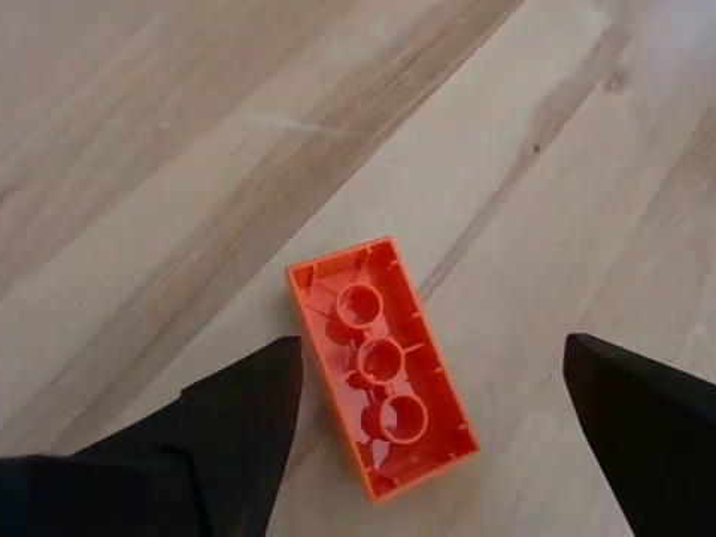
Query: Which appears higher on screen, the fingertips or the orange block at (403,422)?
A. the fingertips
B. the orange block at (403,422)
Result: A
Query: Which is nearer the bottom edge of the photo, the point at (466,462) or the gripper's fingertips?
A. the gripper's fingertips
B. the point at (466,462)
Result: B
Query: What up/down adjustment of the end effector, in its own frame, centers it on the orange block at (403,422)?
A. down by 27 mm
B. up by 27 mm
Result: A
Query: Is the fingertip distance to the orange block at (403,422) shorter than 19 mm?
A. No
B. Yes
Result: A
